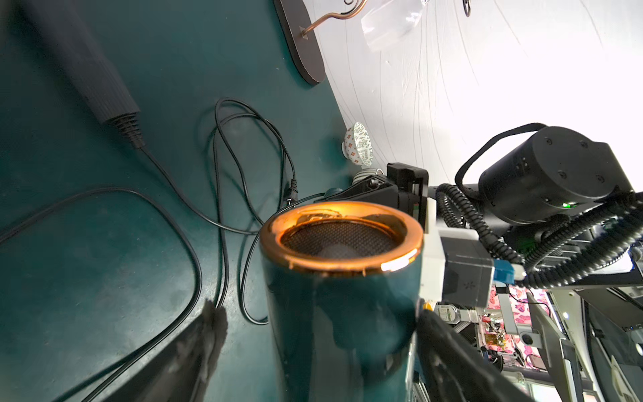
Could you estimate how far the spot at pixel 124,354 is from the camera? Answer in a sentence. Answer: It's roughly 19.8 cm from the lens.
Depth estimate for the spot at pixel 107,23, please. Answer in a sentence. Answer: The spot at pixel 107,23 sits about 23.3 cm away.
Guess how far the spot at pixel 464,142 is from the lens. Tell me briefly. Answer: 62.9 cm from the camera.
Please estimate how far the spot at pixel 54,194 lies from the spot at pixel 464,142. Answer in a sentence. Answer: I get 77.8 cm.
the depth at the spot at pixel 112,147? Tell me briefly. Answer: Somewhere near 21.7 cm.
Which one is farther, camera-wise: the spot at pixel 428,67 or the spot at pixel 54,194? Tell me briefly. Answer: Farther: the spot at pixel 428,67
